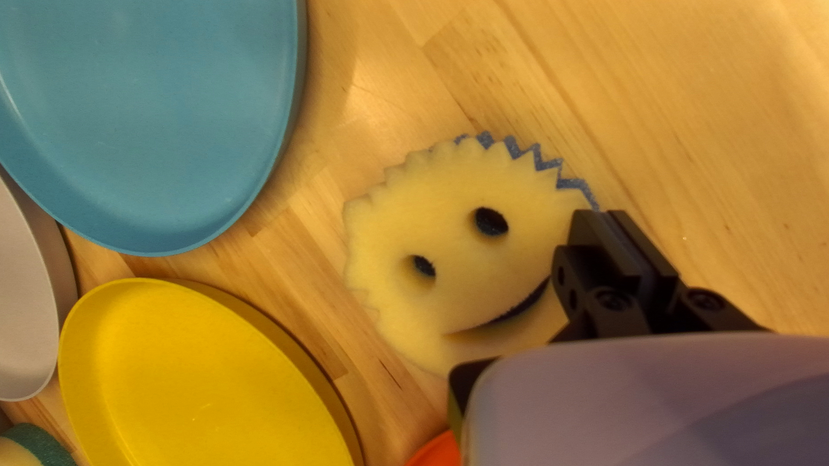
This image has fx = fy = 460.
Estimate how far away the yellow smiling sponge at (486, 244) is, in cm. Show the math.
Physical size ≈ 9.2 cm
Edge pixels: (349, 288), (569, 219)
Size in pixels = √((569 - 349)² + (288 - 219)²) = 231 px
Distance = focal length × physical size / size in pixels = 460 × 9.2 / 231 = 18.3 cm
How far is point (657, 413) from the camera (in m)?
0.066
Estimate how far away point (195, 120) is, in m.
0.247
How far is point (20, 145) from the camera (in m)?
0.289
